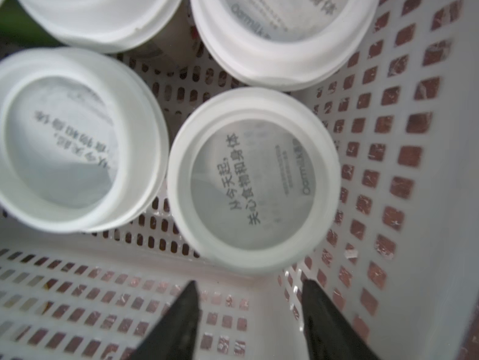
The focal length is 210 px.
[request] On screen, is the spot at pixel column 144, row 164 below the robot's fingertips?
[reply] no
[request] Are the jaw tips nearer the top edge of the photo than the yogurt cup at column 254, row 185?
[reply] no
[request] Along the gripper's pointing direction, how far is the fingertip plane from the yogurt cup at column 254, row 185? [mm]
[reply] approx. 14 millimeters
